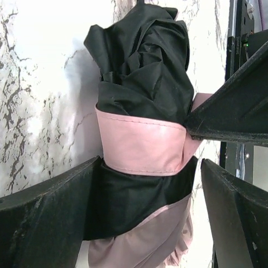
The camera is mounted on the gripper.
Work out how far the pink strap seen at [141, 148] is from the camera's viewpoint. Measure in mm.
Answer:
About 118mm
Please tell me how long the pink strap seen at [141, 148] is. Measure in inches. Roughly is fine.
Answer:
About 2in
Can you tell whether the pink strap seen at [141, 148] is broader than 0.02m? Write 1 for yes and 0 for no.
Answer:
1
